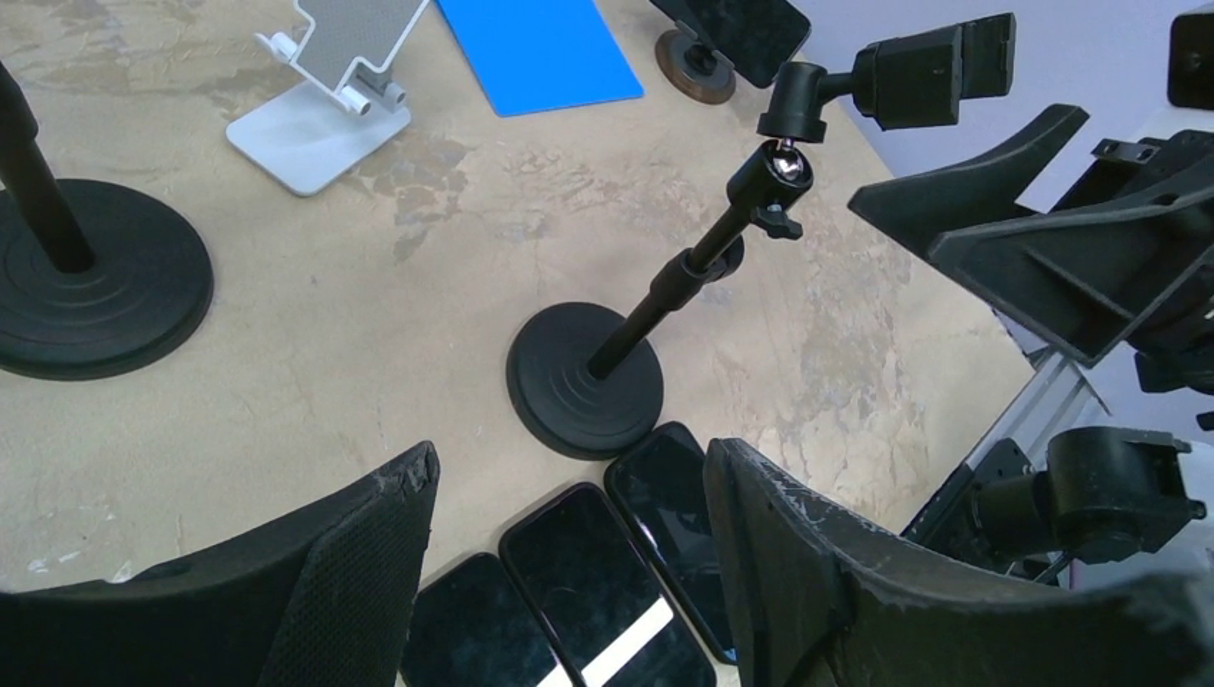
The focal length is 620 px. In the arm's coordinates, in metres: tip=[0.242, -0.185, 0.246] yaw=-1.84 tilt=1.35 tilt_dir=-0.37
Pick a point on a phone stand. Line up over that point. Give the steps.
Phone stand: pixel (309, 135)
Spot straight below the gripper: (426, 580)
Offset right in the picture ≈ -0.118 m
Offset up in the picture ≈ 0.269 m
Picture right, in the arm's axes = (cos(yaw), sin(yaw)) = (cos(-1.84), sin(-1.84)) = (-0.266, -0.964)
Picture up, in the arm's axes = (-sin(yaw), cos(yaw)) = (0.964, -0.266)
Move = offset right * picture right + offset up * picture up = -0.118 * (-0.266, -0.964) + 0.269 * (0.964, -0.266) = (0.291, 0.042) m
Target = tip + move = (0.242, -0.185) + (0.291, 0.042) = (0.533, -0.143) m
Length of the move = sqrt(0.291^2 + 0.042^2) = 0.294 m
Already lined up (within 0.02 m)? 0.294 >= 0.02, so no
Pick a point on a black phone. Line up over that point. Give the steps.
Black phone: pixel (478, 644)
Spot straight below the gripper: (426, 580)
Offset right in the picture ≈ 0.029 m
Offset up in the picture ≈ -0.031 m
Picture right, in the arm's axes = (cos(yaw), sin(yaw)) = (cos(-1.84), sin(-1.84)) = (-0.266, -0.964)
Picture up, in the arm's axes = (-sin(yaw), cos(yaw)) = (0.964, -0.266)
Move = offset right * picture right + offset up * picture up = 0.029 * (-0.266, -0.964) + (-0.031) * (0.964, -0.266) = (-0.038, -0.020) m
Target = tip + move = (0.242, -0.185) + (-0.038, -0.020) = (0.204, -0.205) m
Length of the move = sqrt((-0.038)^2 + (-0.020)^2) = 0.043 m
Already lined up (within 0.02 m)? 0.043 >= 0.02, so no
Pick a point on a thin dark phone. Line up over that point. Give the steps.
Thin dark phone: pixel (622, 636)
Spot straight below the gripper: (426, 580)
Offset right in the picture ≈ 0.114 m
Offset up in the picture ≈ -0.025 m
Picture right, in the arm's axes = (cos(yaw), sin(yaw)) = (cos(-1.84), sin(-1.84)) = (-0.266, -0.964)
Picture up, in the arm's axes = (-sin(yaw), cos(yaw)) = (0.964, -0.266)
Move = offset right * picture right + offset up * picture up = 0.114 * (-0.266, -0.964) + (-0.025) * (0.964, -0.266) = (-0.054, -0.103) m
Target = tip + move = (0.242, -0.185) + (-0.054, -0.103) = (0.188, -0.288) m
Length of the move = sqrt((-0.054)^2 + (-0.103)^2) = 0.116 m
Already lined up (within 0.02 m)? 0.116 >= 0.02, so no
